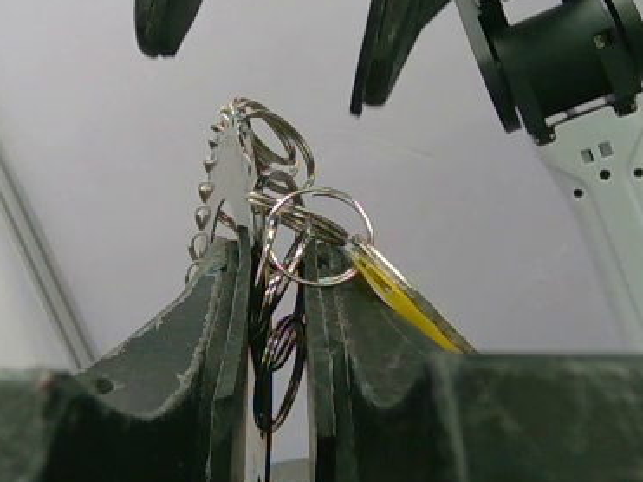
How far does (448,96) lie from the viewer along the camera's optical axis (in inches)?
28.47

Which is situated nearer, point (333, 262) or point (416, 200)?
point (333, 262)

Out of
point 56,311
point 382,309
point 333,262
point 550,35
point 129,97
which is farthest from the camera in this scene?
point 56,311

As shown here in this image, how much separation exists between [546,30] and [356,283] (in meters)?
0.325

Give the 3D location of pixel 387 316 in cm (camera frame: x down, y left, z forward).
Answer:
(1.1, -0.9, 10.0)

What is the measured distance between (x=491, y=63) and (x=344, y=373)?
1.149 feet

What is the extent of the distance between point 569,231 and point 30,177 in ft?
2.322

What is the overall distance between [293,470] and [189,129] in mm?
444

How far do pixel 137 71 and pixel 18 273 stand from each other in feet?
1.130

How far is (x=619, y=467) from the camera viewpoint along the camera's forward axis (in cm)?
3.3

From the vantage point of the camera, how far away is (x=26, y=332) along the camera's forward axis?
36.94 inches

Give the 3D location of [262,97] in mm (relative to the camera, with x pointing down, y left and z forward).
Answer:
(-169, 70, 792)

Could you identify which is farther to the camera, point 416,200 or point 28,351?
point 28,351

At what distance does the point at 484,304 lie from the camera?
779mm

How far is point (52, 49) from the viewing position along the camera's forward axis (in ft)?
2.832

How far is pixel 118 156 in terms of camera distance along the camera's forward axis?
88.1 centimetres

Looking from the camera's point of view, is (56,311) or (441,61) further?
(56,311)

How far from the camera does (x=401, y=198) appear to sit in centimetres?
77.4

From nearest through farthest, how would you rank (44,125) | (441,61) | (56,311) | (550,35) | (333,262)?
(333,262)
(550,35)
(441,61)
(44,125)
(56,311)

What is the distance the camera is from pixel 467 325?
0.793 metres

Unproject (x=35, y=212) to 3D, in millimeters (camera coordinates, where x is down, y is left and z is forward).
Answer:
(-41, 407, 953)

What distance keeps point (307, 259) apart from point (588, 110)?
0.316 m

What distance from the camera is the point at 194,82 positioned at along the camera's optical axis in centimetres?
81.4
